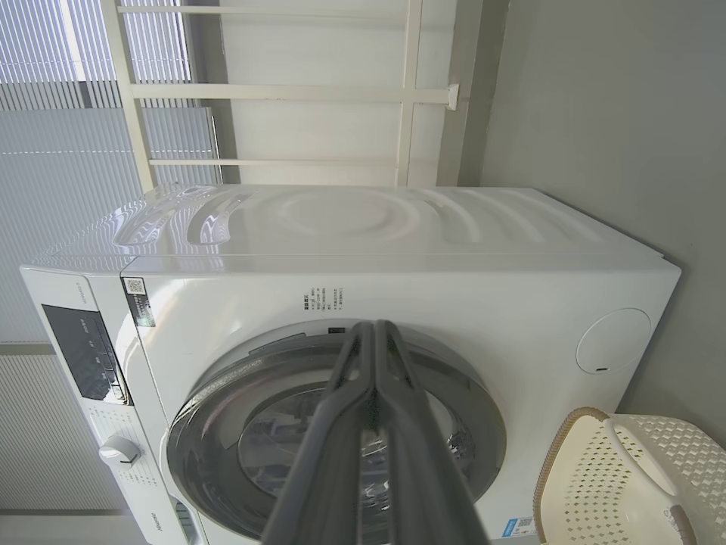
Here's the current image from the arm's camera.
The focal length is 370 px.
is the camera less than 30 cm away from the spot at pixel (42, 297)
no
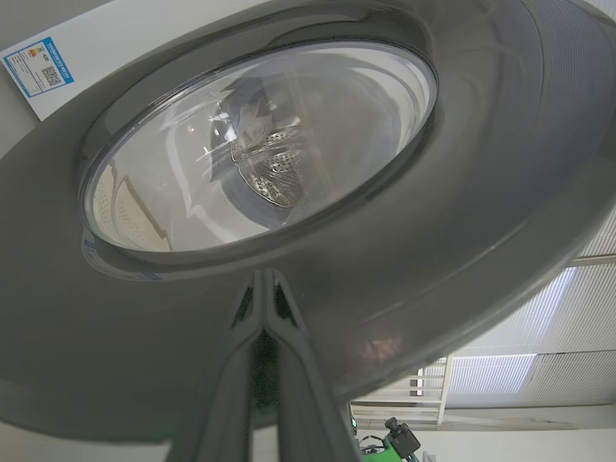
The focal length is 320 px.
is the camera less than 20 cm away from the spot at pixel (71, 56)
no
